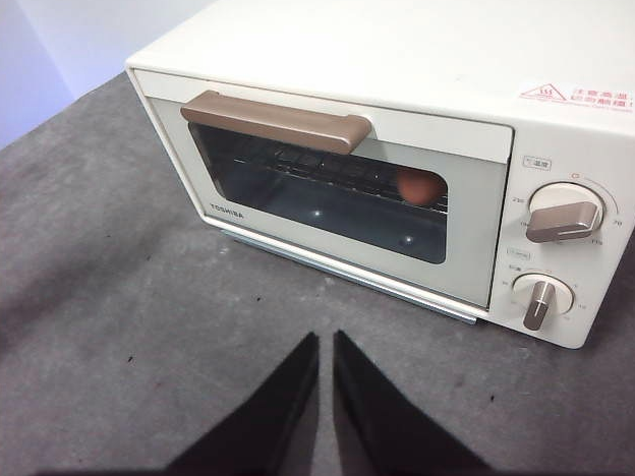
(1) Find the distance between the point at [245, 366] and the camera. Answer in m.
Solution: 0.381
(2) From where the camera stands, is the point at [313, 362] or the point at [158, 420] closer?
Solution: point at [313, 362]
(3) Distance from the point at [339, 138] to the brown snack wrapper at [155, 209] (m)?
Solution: not visible
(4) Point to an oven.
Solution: [398, 144]
